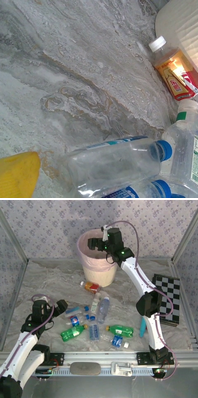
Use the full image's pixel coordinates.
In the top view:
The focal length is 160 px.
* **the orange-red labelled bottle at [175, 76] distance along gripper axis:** 8.8in
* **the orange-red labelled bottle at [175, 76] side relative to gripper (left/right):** Right
